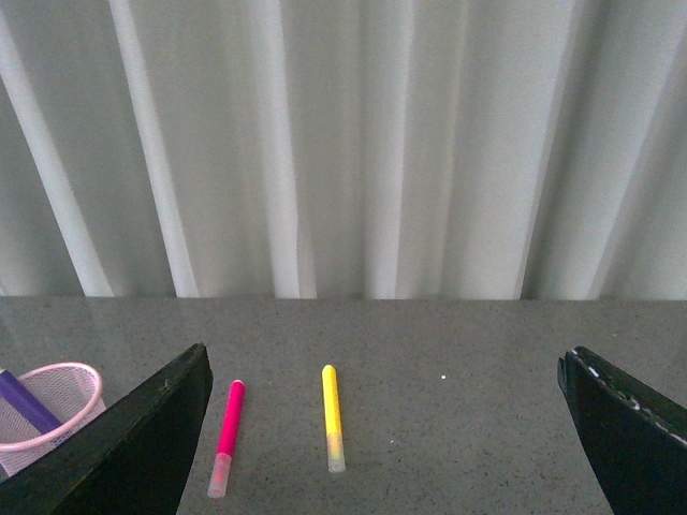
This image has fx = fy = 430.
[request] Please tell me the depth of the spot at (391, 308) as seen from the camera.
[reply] ~0.628 metres
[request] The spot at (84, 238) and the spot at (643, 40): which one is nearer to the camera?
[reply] the spot at (643, 40)
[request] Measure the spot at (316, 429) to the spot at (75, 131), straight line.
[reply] ~0.472 metres
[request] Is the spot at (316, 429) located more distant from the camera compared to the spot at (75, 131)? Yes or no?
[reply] no
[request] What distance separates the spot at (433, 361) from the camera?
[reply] ~0.522 metres
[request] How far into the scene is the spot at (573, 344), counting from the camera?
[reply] ~0.547 metres
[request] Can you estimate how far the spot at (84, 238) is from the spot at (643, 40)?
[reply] ~0.737 metres
